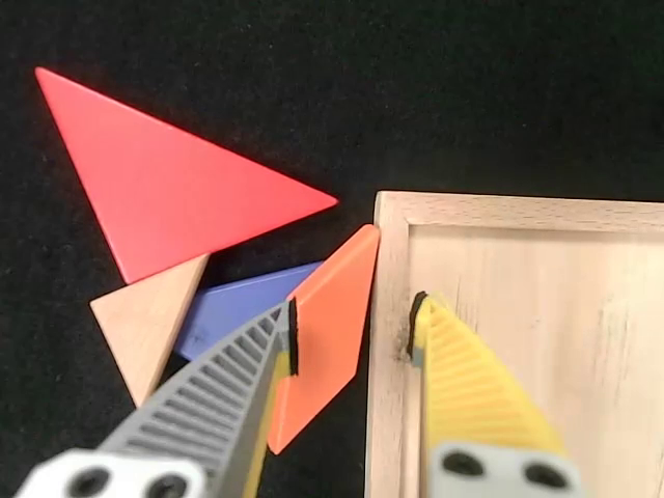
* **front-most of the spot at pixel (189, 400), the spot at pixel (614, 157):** the spot at pixel (189, 400)
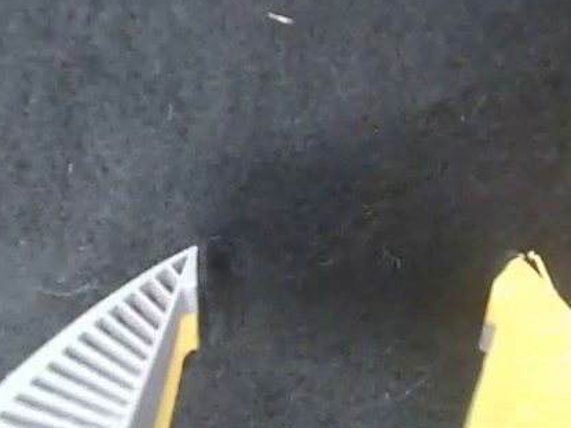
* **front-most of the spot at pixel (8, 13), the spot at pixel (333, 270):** the spot at pixel (8, 13)
